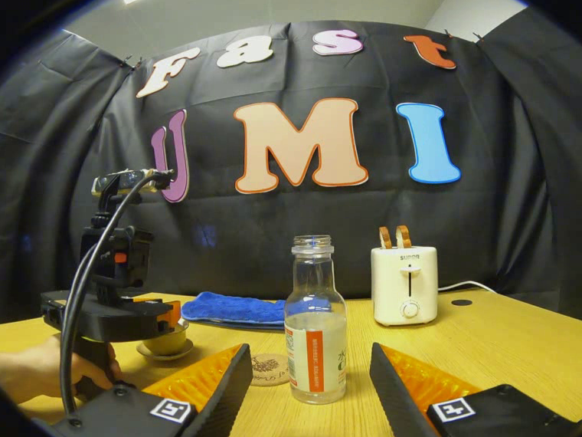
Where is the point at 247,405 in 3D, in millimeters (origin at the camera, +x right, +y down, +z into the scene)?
(-55, 231, 193)

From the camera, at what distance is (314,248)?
21.4cm

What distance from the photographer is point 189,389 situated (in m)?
0.082

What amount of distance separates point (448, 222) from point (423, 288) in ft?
0.979

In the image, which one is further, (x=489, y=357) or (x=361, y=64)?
(x=361, y=64)

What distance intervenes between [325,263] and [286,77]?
28.60 inches

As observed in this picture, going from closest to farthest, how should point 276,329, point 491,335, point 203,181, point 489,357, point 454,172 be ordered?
point 489,357 → point 491,335 → point 276,329 → point 454,172 → point 203,181

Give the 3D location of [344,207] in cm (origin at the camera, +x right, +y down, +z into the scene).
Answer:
(14.1, -3.4, 63.1)

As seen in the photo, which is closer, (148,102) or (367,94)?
(367,94)

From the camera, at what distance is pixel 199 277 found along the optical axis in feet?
2.425

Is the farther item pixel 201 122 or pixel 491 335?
pixel 201 122

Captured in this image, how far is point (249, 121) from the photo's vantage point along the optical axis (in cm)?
67.9

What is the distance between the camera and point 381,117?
609 mm

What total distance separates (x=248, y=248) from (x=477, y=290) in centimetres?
70.0

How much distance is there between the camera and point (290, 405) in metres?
0.192

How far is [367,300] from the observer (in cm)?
61.6

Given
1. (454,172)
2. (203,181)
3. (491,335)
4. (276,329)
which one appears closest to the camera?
(491,335)

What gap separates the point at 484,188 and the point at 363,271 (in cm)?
45.6

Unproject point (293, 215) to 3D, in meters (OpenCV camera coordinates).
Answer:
(0.007, -0.008, 0.659)

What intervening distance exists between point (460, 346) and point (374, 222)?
41.5cm

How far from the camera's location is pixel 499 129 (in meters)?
0.524

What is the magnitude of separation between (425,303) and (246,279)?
19.79 inches

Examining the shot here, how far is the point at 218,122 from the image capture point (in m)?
0.704
